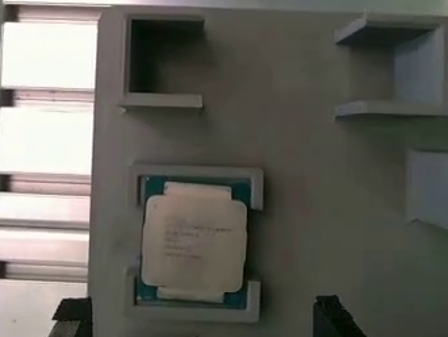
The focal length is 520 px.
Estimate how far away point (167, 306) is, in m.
0.221
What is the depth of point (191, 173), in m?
0.223
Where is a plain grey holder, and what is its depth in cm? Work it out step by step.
Pixel: (411, 42)
Edge pixels: (392, 17), (392, 115)
Span in the image = 115 - 17 = 98 px
Real span ≈ 3.7 cm
Distance = focal length × real span / span in the image = 520 × 3.7 / 98 = 19.6 cm
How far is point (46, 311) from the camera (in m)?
0.239
